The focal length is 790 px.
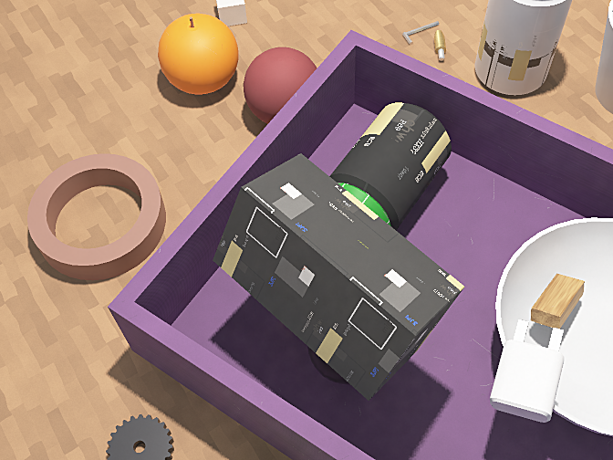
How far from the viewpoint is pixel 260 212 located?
475 mm

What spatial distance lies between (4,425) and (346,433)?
0.243 metres

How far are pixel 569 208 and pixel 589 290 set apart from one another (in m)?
0.076

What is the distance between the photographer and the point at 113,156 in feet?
2.137

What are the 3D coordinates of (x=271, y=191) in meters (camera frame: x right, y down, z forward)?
(-0.021, -0.024, 0.481)

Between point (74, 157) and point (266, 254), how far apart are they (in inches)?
10.81

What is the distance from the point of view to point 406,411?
554mm

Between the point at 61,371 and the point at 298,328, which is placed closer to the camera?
the point at 298,328

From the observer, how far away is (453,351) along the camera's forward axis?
576mm

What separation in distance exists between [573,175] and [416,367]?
0.624 ft

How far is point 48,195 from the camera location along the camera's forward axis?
0.633 m

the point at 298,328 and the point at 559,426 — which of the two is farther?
the point at 559,426

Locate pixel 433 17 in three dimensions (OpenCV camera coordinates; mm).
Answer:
(122, -203, 756)

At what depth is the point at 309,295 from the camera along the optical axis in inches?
18.85

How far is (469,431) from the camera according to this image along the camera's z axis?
545 millimetres

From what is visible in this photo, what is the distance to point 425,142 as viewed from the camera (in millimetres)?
601

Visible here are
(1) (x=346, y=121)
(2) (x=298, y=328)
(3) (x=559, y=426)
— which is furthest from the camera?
(1) (x=346, y=121)

